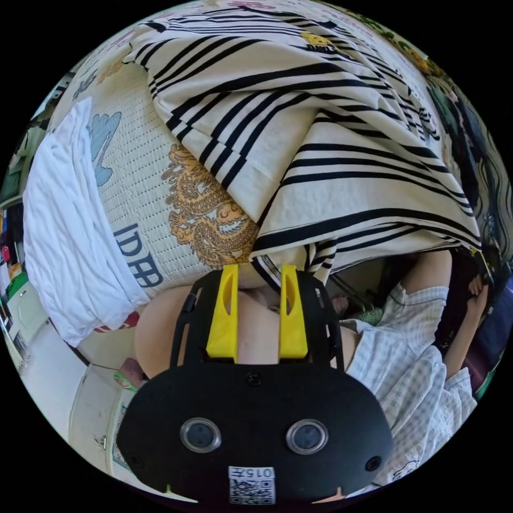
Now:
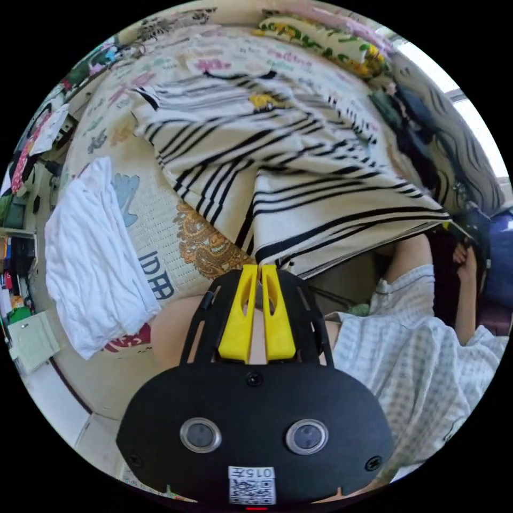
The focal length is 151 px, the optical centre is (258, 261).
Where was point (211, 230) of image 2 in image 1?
[222, 196]
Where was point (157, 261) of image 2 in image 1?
[138, 239]
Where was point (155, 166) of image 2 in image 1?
[145, 96]
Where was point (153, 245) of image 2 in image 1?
[131, 214]
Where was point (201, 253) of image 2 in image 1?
[203, 230]
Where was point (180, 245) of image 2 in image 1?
[171, 215]
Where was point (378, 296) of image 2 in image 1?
[393, 303]
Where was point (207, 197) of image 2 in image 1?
[221, 141]
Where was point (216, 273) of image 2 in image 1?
[223, 262]
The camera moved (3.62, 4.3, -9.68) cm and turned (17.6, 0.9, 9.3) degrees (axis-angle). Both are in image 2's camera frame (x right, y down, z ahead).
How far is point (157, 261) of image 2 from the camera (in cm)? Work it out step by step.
In image 1: (138, 239)
Lens distortion: too large to triangulate
Estimated depth ≈ 24.6 cm
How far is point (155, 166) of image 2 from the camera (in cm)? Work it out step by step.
In image 1: (145, 96)
Lens distortion: too large to triangulate
Estimated depth ≈ 23.2 cm
